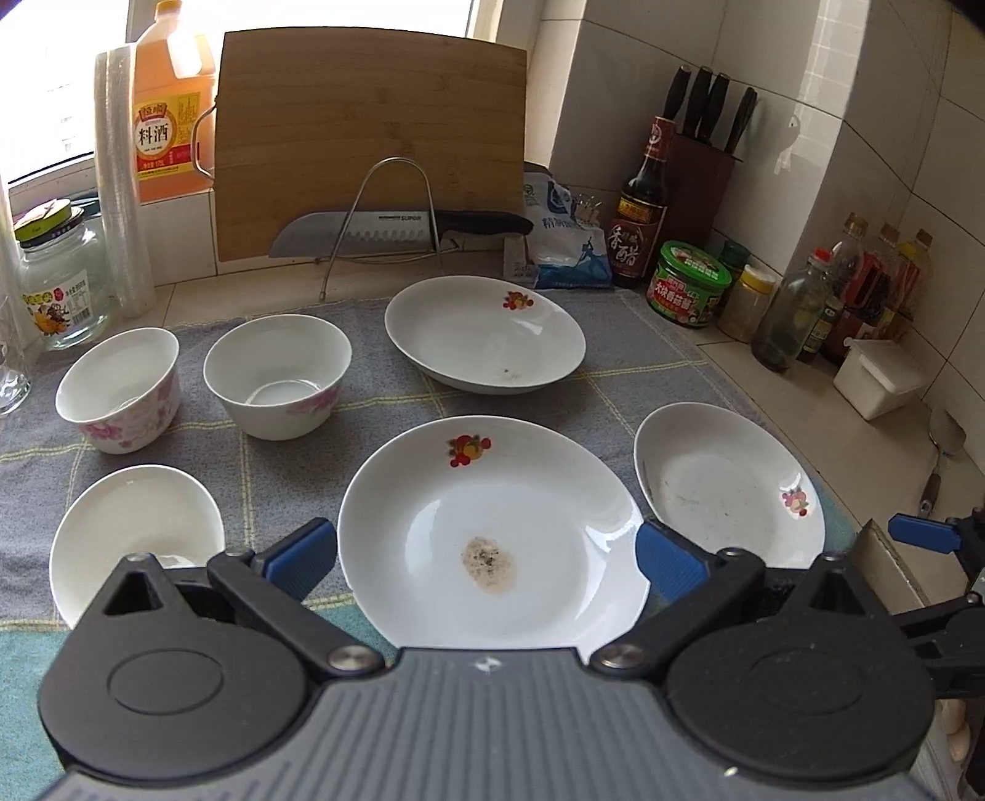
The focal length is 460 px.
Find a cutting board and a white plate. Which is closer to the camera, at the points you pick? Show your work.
Cutting board: pixel (313, 106), depth ≈ 36.4 cm
White plate: pixel (477, 334), depth ≈ 43.9 cm
Depths: 36.4 < 43.9
Closer to the camera: cutting board
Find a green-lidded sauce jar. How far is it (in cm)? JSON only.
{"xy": [689, 282], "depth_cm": 51.6}
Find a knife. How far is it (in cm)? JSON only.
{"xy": [374, 231], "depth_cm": 44.7}
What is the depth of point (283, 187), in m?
0.387
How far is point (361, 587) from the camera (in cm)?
21.3
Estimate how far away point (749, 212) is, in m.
0.543
